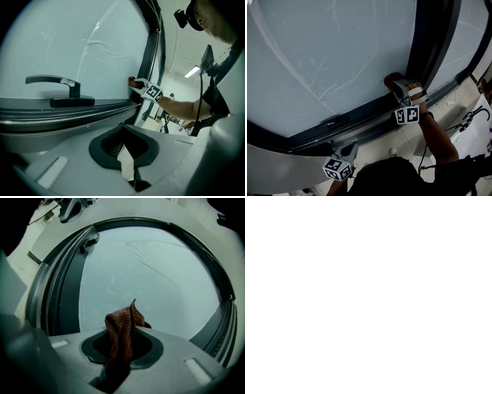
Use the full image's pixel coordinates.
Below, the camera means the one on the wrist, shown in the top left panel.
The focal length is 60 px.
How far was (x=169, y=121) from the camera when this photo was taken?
951 mm

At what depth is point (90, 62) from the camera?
0.16 meters

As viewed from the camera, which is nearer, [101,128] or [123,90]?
[101,128]

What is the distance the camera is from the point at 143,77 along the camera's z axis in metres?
0.43

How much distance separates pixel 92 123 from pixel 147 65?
1.662ft

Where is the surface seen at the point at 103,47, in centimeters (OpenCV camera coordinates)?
(-7.1, -18.2, 16.4)

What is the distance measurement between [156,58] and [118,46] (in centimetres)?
102.4

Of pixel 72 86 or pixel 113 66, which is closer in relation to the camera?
pixel 72 86

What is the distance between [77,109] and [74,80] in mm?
87

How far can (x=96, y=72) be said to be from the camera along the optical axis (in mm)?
187

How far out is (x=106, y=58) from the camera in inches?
7.63

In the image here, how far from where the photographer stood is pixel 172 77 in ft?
8.71

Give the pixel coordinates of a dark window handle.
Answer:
(48,79)

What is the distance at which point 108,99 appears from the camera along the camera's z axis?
10.78 inches

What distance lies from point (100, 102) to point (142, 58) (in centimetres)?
46.5

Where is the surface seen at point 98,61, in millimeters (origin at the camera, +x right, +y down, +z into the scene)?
(-87, -126, 175)

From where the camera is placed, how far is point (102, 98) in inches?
9.70

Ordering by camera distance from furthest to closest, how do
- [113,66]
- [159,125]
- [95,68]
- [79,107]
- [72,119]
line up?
1. [159,125]
2. [113,66]
3. [95,68]
4. [79,107]
5. [72,119]
